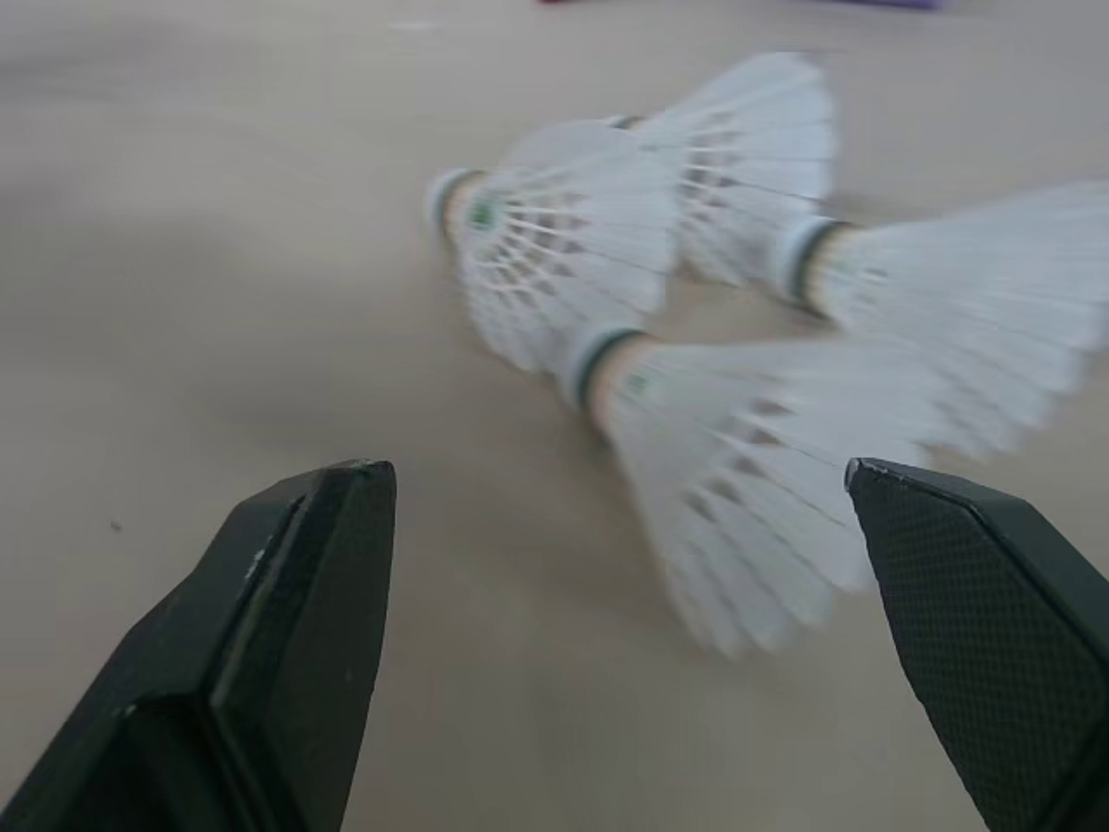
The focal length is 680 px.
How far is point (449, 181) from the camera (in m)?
0.21
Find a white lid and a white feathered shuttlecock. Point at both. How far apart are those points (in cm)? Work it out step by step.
White lid: at (791, 243), depth ≈ 19.4 cm
White feathered shuttlecock: at (749, 146), depth ≈ 20.2 cm
Offset in the image plane ≈ 3.2 cm
Depth offset = 20.2 − 19.4 = 0.8 cm
Total distance = √(offset in the image plane² + depth offset²) = √(3.2² + 0.8²) = 3.3 cm
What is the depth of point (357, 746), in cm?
7.6
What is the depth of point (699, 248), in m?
0.21
